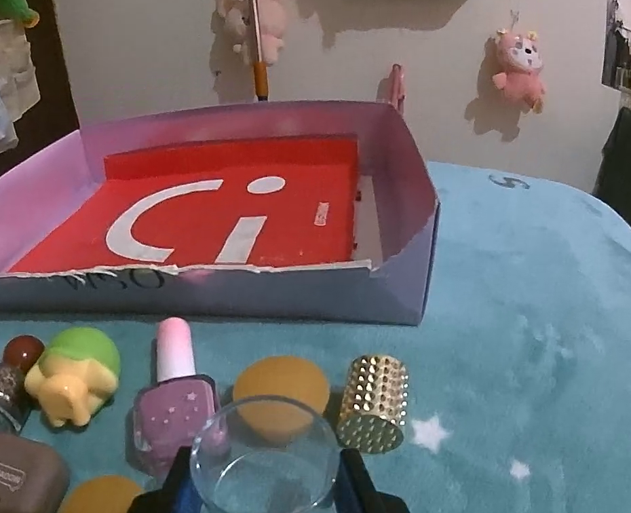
Of the teal cloth near (572, 359) and the lilac nail polish bottle near (173, 420), the camera is closer to the lilac nail polish bottle.
From the camera, the spot at pixel (487, 348) is more distant than the gold studded cylinder near (373, 413) by 6 cm.
The distance from the camera to the spot at pixel (11, 48) is 84 cm.
From the viewpoint of this photo, the spot at pixel (260, 231) is 29 cm away.
Measured from the camera, the spot at pixel (281, 79) is 120 cm away.
